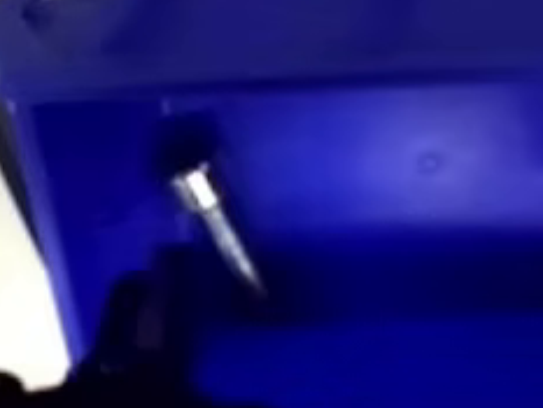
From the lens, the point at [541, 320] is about 8.5 in away.
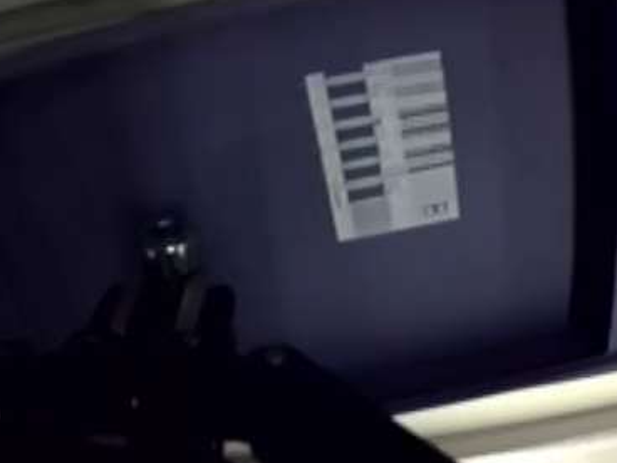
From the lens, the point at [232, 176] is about 6.9 in away.
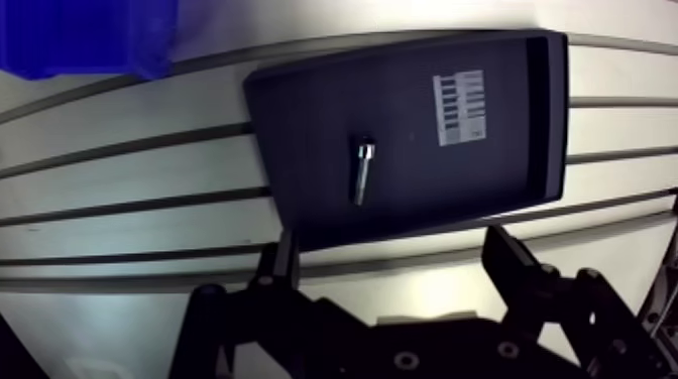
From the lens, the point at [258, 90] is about 9.1 in away.
